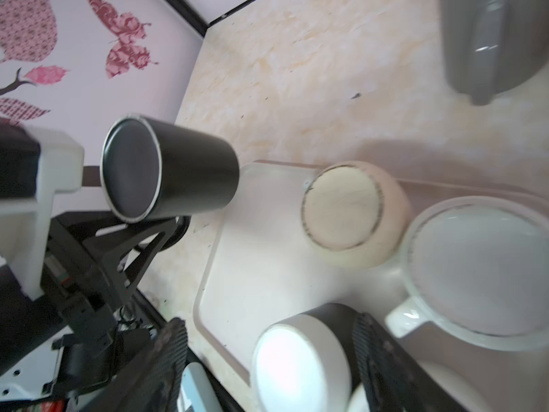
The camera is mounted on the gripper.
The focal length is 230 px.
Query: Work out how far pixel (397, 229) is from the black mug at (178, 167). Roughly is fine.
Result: 7 in
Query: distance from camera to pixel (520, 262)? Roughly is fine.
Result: 5 in
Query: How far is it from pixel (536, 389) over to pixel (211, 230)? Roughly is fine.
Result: 16 in
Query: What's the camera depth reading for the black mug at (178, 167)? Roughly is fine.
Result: 7 in
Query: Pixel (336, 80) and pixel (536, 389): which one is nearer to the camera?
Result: Pixel (536, 389)
